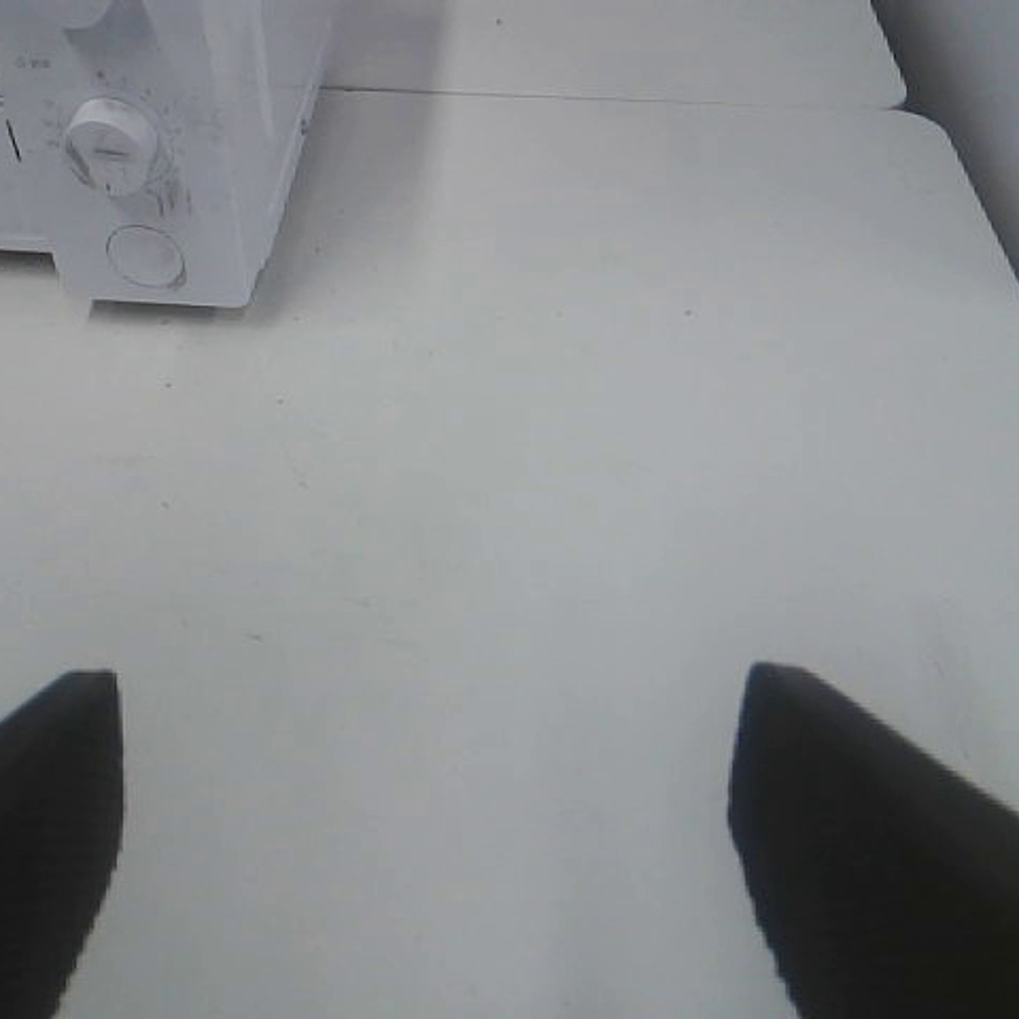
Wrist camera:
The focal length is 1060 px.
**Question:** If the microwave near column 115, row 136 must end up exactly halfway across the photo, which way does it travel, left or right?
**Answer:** right

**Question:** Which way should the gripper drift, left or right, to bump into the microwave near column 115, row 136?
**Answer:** left

